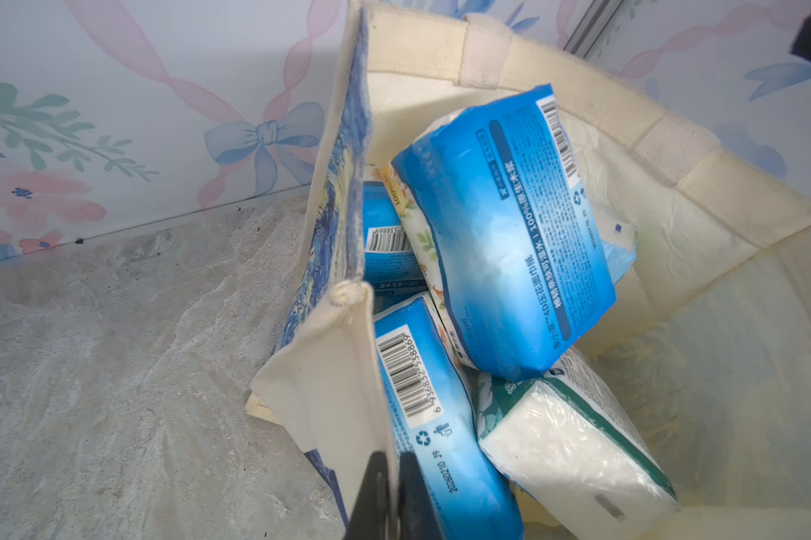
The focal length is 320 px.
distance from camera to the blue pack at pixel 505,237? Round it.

6 in.

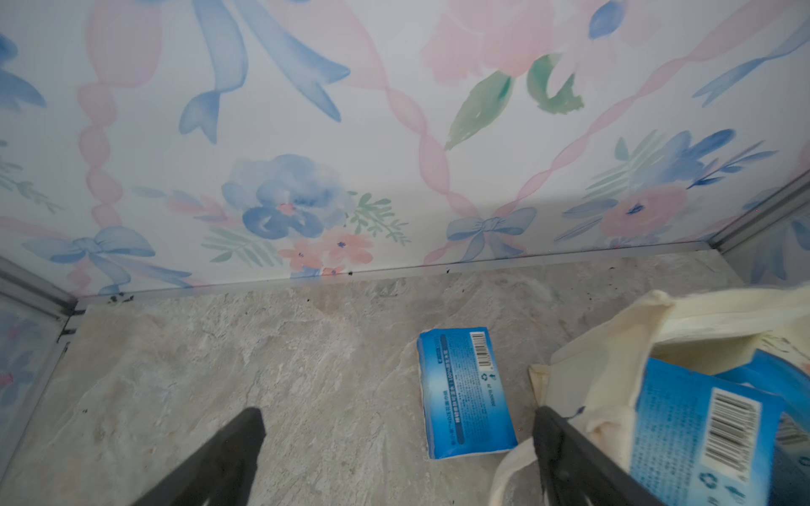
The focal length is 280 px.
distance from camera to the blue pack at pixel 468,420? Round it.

12 in.

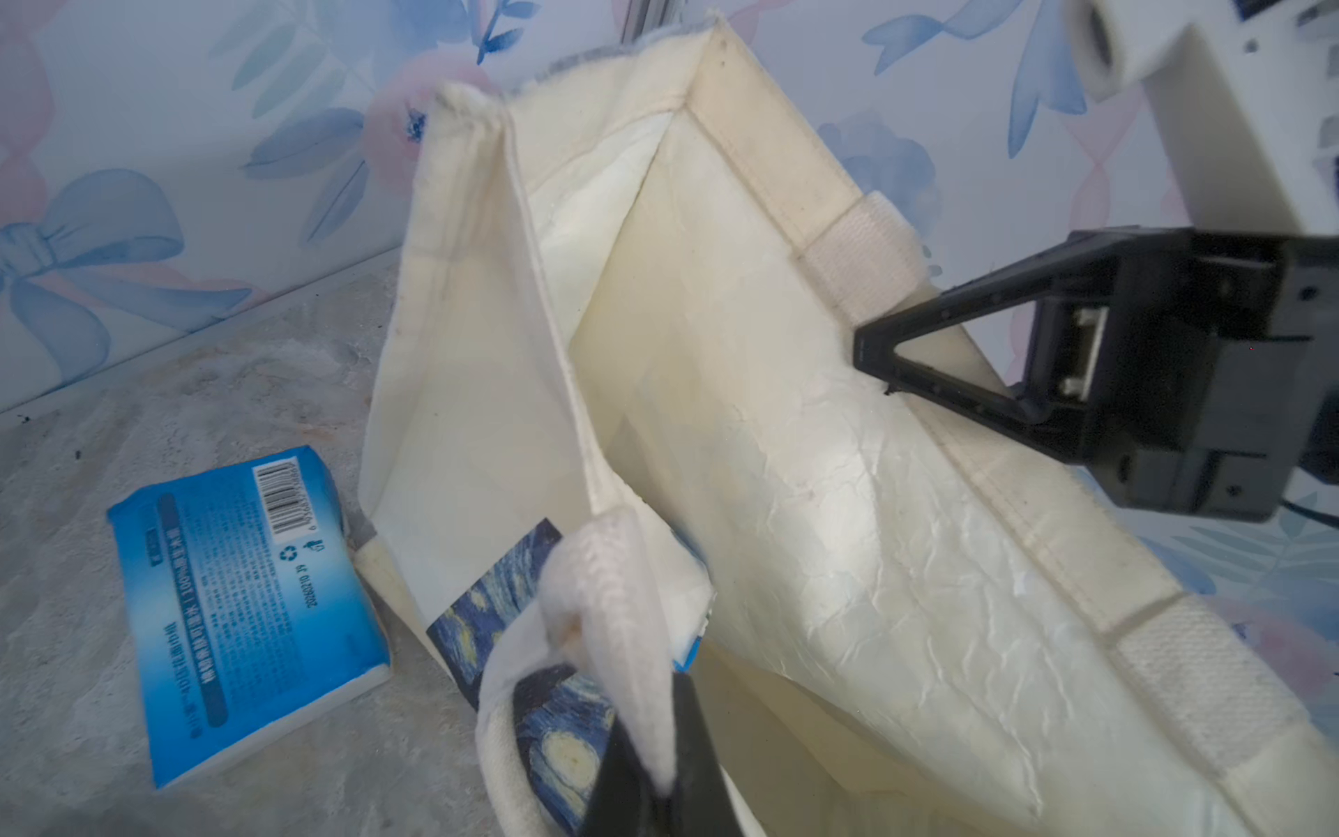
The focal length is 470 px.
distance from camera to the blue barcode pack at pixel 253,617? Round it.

9 in.

